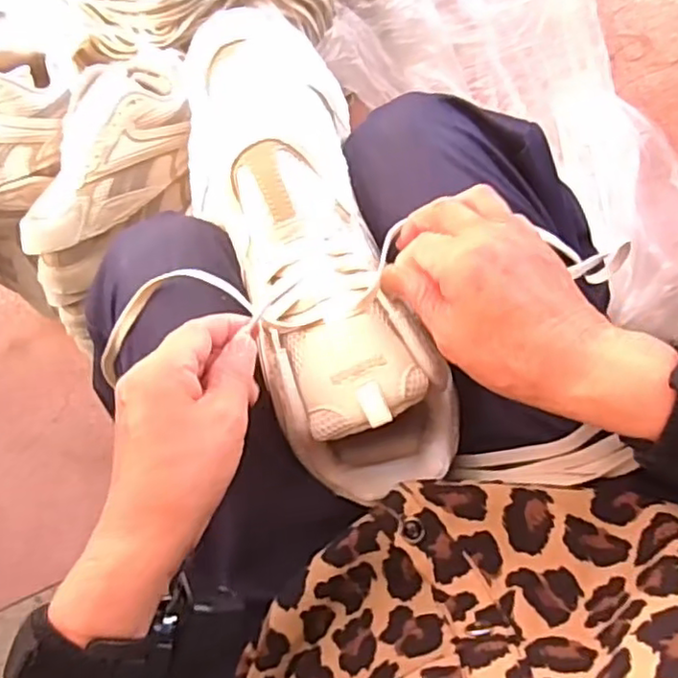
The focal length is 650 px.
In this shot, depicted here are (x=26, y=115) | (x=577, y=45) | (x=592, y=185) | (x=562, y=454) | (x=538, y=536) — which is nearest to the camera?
(x=538, y=536)

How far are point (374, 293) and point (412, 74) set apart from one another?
0.555 m

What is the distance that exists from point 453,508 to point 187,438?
140mm

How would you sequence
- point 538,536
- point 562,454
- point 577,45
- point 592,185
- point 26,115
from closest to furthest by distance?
point 538,536, point 562,454, point 26,115, point 592,185, point 577,45

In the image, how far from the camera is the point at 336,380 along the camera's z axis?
336 millimetres

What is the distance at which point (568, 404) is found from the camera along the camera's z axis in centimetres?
28.5

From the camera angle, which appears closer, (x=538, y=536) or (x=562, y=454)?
(x=538, y=536)

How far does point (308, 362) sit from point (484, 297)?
10.3 cm

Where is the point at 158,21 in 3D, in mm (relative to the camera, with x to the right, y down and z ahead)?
(-181, -319, 630)

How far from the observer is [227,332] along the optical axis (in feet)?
1.102

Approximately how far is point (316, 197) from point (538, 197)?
149mm

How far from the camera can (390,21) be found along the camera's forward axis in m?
0.771

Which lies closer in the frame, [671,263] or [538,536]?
[538,536]

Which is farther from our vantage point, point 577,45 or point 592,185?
point 577,45

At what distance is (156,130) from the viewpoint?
59.5 centimetres

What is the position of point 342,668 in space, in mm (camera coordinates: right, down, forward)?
(2, 159, 329)

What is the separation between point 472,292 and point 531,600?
0.139 metres

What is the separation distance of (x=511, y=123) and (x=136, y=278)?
0.257 meters

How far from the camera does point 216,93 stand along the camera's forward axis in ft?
1.456

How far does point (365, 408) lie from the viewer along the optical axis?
32.6cm

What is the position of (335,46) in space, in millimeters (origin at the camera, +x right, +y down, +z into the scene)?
(-4, -316, 683)

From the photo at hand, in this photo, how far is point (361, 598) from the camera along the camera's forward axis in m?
0.355

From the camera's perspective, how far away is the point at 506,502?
13.16 inches
